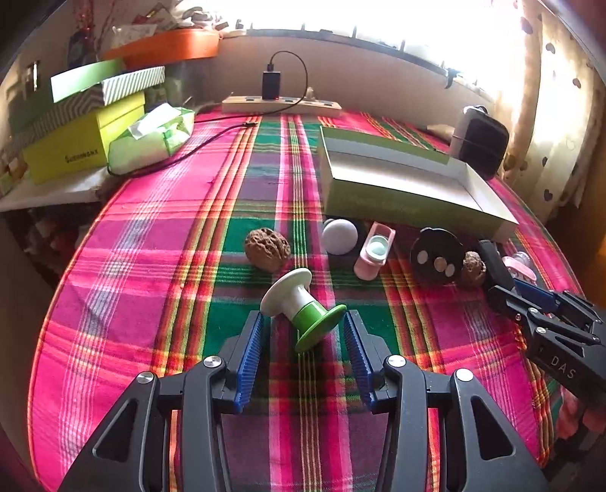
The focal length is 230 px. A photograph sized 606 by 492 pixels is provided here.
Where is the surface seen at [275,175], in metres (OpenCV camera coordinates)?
(-0.029, -0.086, 0.234)

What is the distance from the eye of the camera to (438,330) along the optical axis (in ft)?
0.44

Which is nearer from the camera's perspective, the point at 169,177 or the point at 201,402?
the point at 201,402

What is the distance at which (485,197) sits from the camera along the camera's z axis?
0.25 metres

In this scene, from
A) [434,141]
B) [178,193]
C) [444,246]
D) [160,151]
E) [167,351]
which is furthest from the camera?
[434,141]

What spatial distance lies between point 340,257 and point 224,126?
31.5cm

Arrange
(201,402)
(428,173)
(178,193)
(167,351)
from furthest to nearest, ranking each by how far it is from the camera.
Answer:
(428,173) → (178,193) → (167,351) → (201,402)

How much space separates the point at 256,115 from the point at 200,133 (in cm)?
14.5

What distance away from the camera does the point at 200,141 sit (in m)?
0.29

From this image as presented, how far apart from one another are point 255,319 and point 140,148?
0.26m

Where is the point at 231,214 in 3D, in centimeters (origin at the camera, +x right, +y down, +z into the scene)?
(-6.0, -3.6, 18.6)

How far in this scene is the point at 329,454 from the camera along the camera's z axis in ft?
0.27

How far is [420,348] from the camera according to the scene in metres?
0.13

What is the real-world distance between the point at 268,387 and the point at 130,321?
95 millimetres

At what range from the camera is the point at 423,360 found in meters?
0.12

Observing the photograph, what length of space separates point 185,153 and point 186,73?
1.056ft

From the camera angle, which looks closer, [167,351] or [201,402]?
[201,402]

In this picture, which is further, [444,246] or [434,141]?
[434,141]

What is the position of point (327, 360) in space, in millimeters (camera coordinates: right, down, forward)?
(13, 55, 118)

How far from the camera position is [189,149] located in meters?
0.27

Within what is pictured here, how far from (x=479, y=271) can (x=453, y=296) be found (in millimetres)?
30

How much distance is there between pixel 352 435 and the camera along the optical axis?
3.56 inches

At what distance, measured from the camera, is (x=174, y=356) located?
0.351ft
